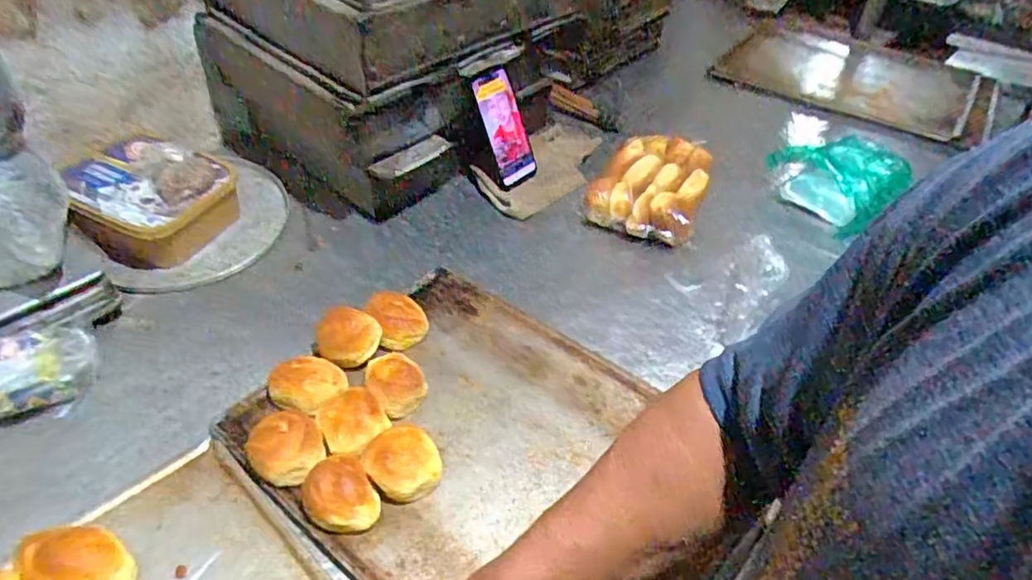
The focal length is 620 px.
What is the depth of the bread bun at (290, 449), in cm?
57.5
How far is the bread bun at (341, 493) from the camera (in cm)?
54.1
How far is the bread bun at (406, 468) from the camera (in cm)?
57.0
